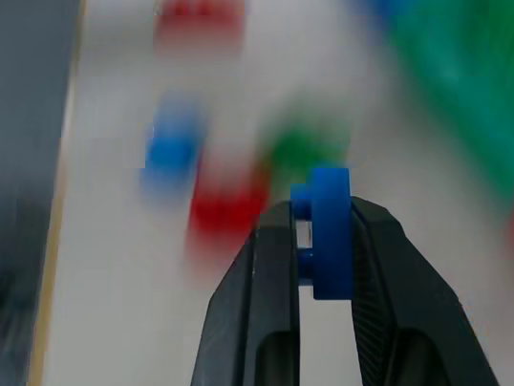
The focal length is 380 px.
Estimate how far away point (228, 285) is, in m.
0.067
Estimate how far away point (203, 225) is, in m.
0.154
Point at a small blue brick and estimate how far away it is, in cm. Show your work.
Pixel: (331, 231)
Opposite edges: (320, 168), (322, 299)
Size in the image = sqrt((322 - 320)^2 + (299 - 168)^2) = 131 px
Physical size ≈ 3.1 cm
Depth = focal length * physical size / size in the image = 380 * 3.1 / 131 = 9.0 cm
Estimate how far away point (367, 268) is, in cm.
7.2
